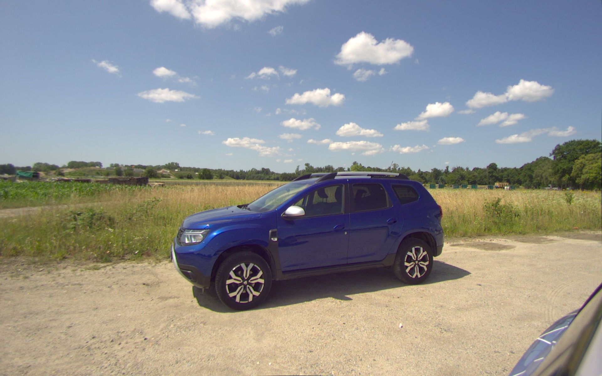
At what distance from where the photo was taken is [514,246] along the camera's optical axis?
7.89 m

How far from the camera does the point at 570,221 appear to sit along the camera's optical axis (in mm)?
11587

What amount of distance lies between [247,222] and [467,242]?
6.98 m

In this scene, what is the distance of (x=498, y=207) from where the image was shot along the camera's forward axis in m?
11.4

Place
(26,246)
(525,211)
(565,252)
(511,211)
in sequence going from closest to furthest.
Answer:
1. (26,246)
2. (565,252)
3. (511,211)
4. (525,211)

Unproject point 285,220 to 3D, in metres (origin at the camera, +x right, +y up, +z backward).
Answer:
(-0.14, -0.45, -4.05)

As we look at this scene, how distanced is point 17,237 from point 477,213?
1259cm

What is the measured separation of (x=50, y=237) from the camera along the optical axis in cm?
602

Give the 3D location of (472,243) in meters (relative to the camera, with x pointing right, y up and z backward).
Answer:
(4.67, -1.53, -8.28)

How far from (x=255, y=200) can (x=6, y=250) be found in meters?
4.58

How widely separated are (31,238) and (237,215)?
18.2 ft

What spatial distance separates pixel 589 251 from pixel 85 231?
11393 millimetres

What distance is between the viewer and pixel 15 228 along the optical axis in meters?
6.73

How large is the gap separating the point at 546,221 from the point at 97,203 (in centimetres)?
1508

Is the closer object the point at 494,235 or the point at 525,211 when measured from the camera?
the point at 494,235

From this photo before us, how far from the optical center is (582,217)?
39.0ft

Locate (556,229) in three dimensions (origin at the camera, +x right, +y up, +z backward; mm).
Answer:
(8989, -1501, -10790)

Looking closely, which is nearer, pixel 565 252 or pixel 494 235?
pixel 565 252

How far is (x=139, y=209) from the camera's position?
8723 millimetres

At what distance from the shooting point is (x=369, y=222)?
4.47 meters

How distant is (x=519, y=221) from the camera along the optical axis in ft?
36.0

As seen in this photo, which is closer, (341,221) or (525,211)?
(341,221)

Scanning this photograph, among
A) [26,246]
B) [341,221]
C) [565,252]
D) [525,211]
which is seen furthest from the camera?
[525,211]
